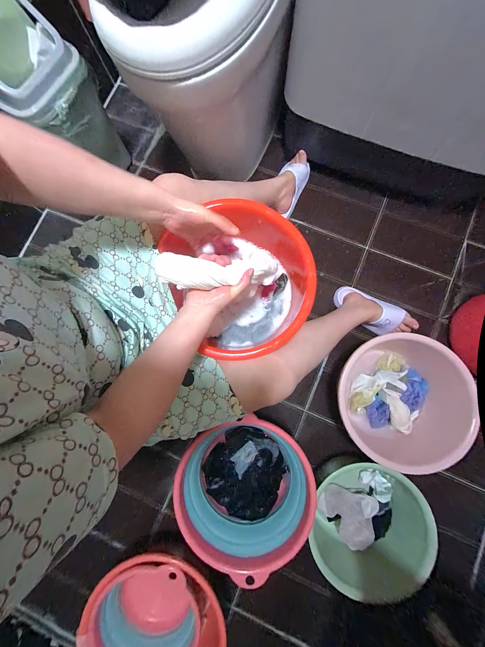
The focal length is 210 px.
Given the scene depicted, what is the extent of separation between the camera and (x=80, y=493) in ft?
0.653

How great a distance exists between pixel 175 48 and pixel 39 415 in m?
0.587

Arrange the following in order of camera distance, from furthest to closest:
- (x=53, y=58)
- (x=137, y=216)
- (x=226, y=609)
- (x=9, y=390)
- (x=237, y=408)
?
(x=226, y=609) > (x=53, y=58) > (x=237, y=408) > (x=137, y=216) > (x=9, y=390)

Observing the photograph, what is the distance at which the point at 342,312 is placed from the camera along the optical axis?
0.630m

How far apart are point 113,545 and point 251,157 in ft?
4.667

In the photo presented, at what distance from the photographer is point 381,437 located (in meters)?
0.626

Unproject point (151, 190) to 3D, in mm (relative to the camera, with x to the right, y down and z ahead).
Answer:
(-143, -209, 331)

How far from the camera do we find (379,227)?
794mm

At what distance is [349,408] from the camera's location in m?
0.655

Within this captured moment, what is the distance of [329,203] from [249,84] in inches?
17.42

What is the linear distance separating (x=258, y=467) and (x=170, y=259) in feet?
2.089

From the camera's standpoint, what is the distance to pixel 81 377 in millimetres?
273

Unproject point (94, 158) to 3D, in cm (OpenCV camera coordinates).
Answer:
(-20.9, -23.4, 29.7)

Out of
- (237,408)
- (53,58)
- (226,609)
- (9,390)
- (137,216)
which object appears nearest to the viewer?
(9,390)

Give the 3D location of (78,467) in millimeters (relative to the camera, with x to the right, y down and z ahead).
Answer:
(-160, 140, 205)

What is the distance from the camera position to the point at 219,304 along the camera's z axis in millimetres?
380

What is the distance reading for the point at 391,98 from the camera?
1.691ft

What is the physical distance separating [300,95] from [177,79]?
0.395 m

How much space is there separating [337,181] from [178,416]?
3.014ft

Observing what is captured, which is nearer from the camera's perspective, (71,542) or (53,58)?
(71,542)

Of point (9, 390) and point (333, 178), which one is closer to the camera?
point (9, 390)

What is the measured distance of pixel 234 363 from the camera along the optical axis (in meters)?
0.443

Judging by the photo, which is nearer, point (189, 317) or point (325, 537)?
point (189, 317)
